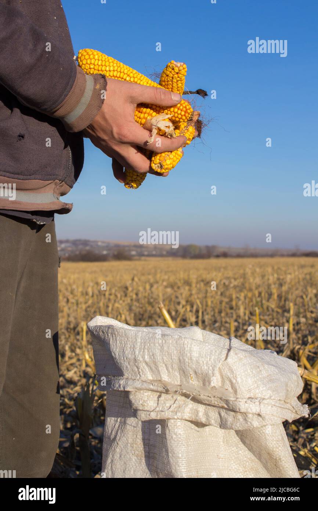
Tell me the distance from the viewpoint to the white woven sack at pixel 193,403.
about 119.2 cm
